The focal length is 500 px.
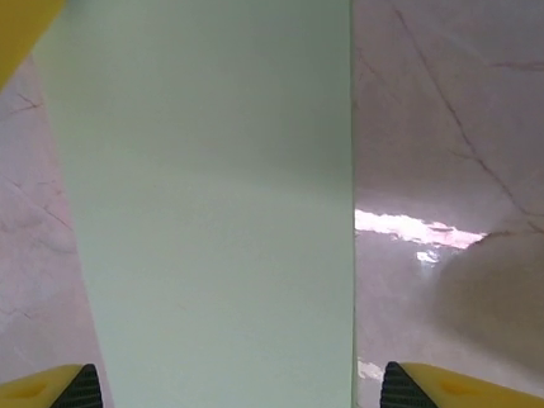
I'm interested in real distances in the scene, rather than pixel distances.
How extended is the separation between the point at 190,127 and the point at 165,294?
6.0 cm

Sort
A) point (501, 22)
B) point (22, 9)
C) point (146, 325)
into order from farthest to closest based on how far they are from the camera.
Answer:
point (146, 325) → point (22, 9) → point (501, 22)

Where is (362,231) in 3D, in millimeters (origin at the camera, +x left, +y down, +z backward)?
(-18, 6, -103)

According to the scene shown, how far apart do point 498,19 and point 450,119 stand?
1.7 centimetres

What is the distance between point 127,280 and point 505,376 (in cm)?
11.0

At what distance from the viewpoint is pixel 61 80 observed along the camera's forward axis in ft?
0.44

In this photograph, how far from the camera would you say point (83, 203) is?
0.15 meters

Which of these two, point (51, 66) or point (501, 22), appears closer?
point (501, 22)

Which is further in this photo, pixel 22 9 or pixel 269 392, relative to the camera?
pixel 269 392

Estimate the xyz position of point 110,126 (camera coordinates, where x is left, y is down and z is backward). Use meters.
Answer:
(0.043, -0.021, -0.130)

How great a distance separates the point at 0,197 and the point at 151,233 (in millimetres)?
81

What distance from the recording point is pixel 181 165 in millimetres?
122

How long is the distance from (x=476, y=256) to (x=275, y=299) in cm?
5.1

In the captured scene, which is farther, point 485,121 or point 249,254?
point 249,254

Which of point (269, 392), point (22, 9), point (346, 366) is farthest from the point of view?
point (269, 392)

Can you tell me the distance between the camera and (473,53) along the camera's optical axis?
7.8 cm

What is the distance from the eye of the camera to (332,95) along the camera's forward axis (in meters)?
0.09

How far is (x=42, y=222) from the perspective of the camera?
17.3 centimetres

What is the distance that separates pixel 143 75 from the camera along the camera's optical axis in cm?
11.6

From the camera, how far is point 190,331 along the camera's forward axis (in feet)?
0.50

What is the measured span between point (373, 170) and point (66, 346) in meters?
0.17

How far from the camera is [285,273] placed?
0.12 m

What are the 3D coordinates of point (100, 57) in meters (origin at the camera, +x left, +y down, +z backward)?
(0.043, -0.037, -0.121)
